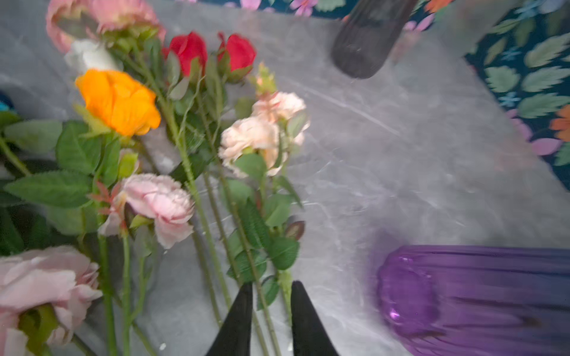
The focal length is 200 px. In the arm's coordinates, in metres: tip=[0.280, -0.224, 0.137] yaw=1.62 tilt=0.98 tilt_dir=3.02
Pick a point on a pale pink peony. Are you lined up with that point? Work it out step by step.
Pale pink peony: at (117, 14)
Spot straight below the gripper: (242, 295)
Error right in the picture ~ -0.158 m
Error up in the picture ~ 0.250 m
Picture right, in the arm's axes = (cos(yaw), sin(yaw)) = (cos(1.62), sin(1.62)) = (-0.049, 0.999)
Picture up, in the arm's axes = (-sin(yaw), cos(yaw)) = (-0.999, -0.049)
Move = error right * picture right + error up * picture up = -0.158 * (-0.049, 0.999) + 0.250 * (-0.999, -0.049) = (-0.242, -0.170) m
New position = tip + move = (0.280, -0.224) + (-0.242, -0.170) = (0.038, -0.394) m
Distance to move = sqrt((-0.242)**2 + (-0.170)**2) = 0.296 m
Lined up (within 0.02 m)? 0.296 >= 0.02, so no
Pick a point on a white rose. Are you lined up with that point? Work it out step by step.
White rose: at (88, 55)
Spot straight below the gripper: (242, 295)
Error right in the picture ~ -0.182 m
Error up in the picture ~ 0.211 m
Picture right, in the arm's axes = (cos(yaw), sin(yaw)) = (cos(1.62), sin(1.62)) = (-0.049, 0.999)
Picture up, in the arm's axes = (-sin(yaw), cos(yaw)) = (-0.999, -0.049)
Move = error right * picture right + error up * picture up = -0.182 * (-0.049, 0.999) + 0.211 * (-0.999, -0.049) = (-0.202, -0.192) m
New position = tip + move = (0.280, -0.224) + (-0.202, -0.192) = (0.078, -0.416) m
Distance to move = sqrt((-0.202)**2 + (-0.192)**2) = 0.279 m
Lined up (within 0.02 m)? 0.279 >= 0.02, so no
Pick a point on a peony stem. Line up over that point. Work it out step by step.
Peony stem: at (206, 174)
Spot straight below the gripper: (242, 295)
Error right in the picture ~ -0.051 m
Error up in the picture ~ 0.119 m
Picture right, in the arm's axes = (cos(yaw), sin(yaw)) = (cos(1.62), sin(1.62)) = (-0.049, 0.999)
Picture up, in the arm's axes = (-sin(yaw), cos(yaw)) = (-0.999, -0.049)
Move = error right * picture right + error up * picture up = -0.051 * (-0.049, 0.999) + 0.119 * (-0.999, -0.049) = (-0.116, -0.057) m
New position = tip + move = (0.280, -0.224) + (-0.116, -0.057) = (0.164, -0.281) m
Distance to move = sqrt((-0.116)**2 + (-0.057)**2) = 0.129 m
Lined up already (within 0.02 m)? 0.129 >= 0.02, so no
